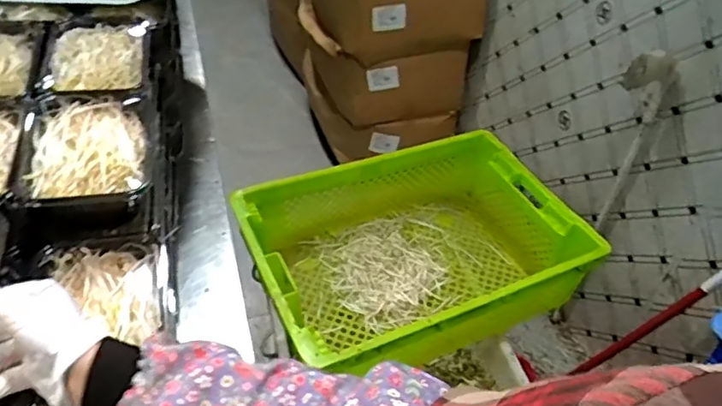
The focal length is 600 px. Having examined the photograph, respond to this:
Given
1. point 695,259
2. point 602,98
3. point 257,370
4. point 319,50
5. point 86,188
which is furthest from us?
point 319,50

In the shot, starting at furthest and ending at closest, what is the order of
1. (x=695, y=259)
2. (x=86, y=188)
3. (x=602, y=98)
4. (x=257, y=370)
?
1. (x=602, y=98)
2. (x=695, y=259)
3. (x=86, y=188)
4. (x=257, y=370)

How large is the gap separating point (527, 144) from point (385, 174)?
31.32 inches

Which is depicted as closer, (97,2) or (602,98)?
(97,2)

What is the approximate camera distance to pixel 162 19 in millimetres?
915

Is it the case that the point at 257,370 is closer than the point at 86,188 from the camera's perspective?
Yes

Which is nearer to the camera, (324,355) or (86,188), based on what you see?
(86,188)

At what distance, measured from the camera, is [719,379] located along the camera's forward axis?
0.819 feet

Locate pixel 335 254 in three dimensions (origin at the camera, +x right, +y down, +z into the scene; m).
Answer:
(-0.053, 0.108, 1.264)

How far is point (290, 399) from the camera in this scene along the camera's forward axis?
1.394 feet

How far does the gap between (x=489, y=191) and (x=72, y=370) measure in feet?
3.530

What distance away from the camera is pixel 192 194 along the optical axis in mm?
1061

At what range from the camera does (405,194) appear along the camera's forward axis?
4.651ft

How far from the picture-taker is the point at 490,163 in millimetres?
1338

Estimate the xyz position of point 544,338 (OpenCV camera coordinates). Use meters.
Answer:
(0.573, 0.423, 1.885)

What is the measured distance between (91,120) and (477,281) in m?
0.850

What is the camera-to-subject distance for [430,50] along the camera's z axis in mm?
2132

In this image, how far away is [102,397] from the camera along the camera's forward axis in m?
0.432

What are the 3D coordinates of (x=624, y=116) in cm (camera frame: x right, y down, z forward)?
(68.1, -22.4, 155.8)

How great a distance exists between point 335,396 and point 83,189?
339 mm

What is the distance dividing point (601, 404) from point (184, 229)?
0.831 meters

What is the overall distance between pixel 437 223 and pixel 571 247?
318 mm

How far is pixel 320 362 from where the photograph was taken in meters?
0.899
